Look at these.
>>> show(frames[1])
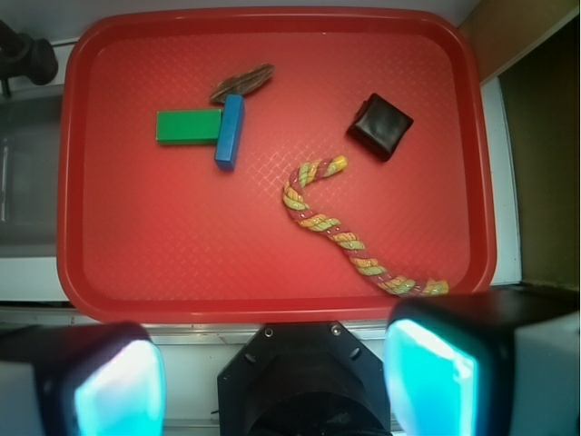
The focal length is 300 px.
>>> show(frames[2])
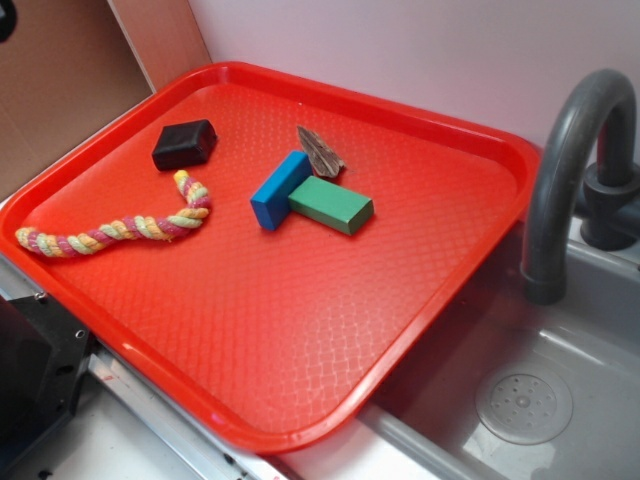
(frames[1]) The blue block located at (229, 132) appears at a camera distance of 25.7 centimetres.
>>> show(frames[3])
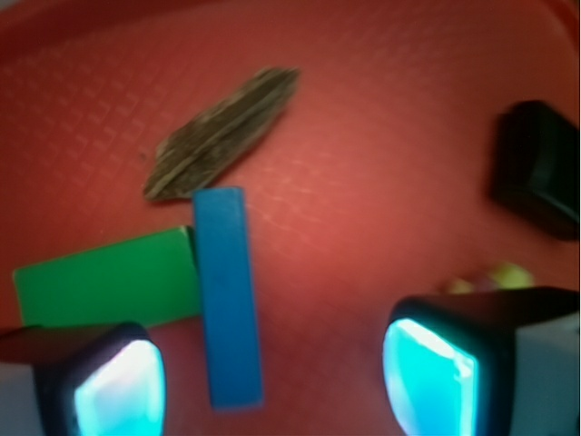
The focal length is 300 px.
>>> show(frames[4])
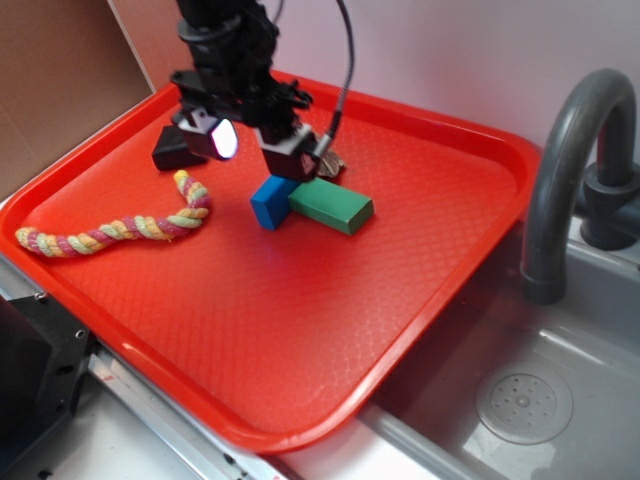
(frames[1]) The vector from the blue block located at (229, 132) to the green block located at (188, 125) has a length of 4.5 centimetres.
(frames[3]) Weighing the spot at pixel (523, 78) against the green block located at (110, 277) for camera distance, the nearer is the green block located at (110, 277).
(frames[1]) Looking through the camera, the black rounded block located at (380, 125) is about 26.6 centimetres away.
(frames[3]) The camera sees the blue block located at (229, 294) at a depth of 8.4 centimetres.
